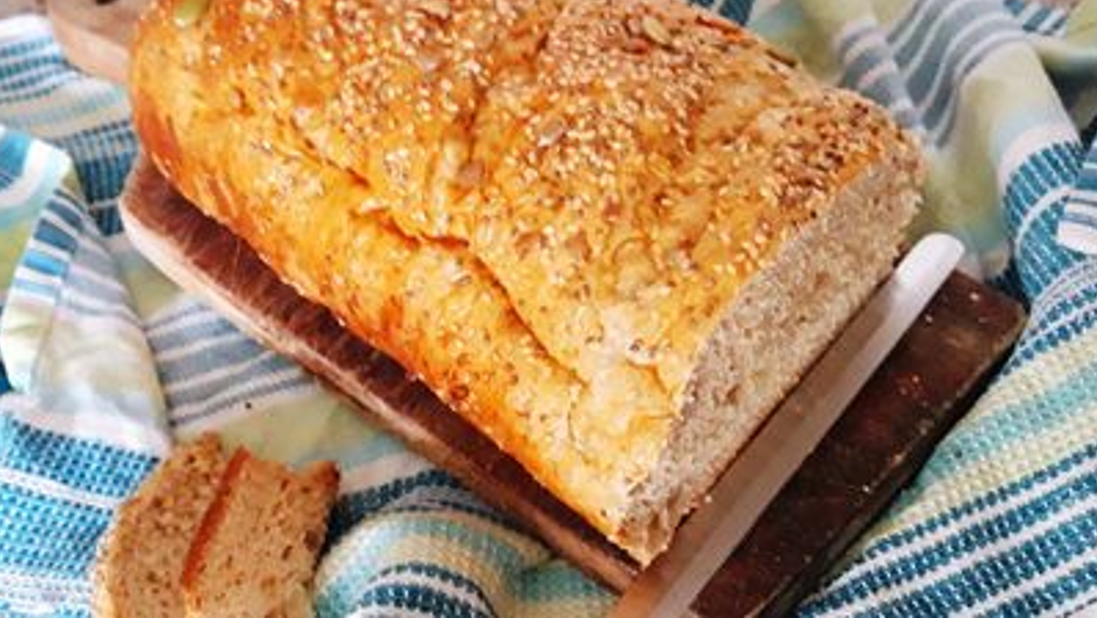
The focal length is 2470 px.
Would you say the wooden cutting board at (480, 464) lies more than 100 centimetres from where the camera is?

no

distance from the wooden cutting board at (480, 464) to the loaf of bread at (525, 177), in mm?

They're about 89 millimetres apart.

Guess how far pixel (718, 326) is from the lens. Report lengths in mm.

Approximately 639 millimetres.

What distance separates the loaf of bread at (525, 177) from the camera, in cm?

About 66.8 centimetres from the camera.

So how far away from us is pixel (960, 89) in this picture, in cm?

77.7 centimetres from the camera.

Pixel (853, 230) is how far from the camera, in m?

It's about 0.684 metres away.

